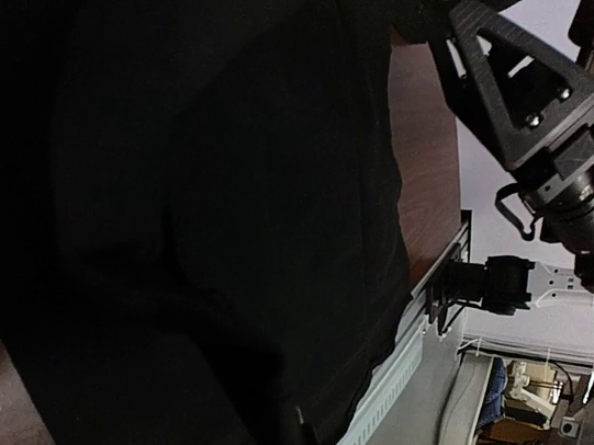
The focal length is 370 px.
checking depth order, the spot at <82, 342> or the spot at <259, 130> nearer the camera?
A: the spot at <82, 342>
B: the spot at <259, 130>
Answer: A
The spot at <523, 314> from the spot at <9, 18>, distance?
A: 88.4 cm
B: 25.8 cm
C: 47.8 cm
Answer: A
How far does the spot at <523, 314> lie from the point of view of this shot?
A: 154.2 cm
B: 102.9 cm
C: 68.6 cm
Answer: C
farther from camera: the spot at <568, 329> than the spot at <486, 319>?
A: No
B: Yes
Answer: A
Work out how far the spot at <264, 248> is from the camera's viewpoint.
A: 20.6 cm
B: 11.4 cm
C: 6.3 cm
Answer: A
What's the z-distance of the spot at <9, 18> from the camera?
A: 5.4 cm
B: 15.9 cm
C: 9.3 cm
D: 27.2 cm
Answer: C
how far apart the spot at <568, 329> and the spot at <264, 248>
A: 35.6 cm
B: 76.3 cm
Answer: B
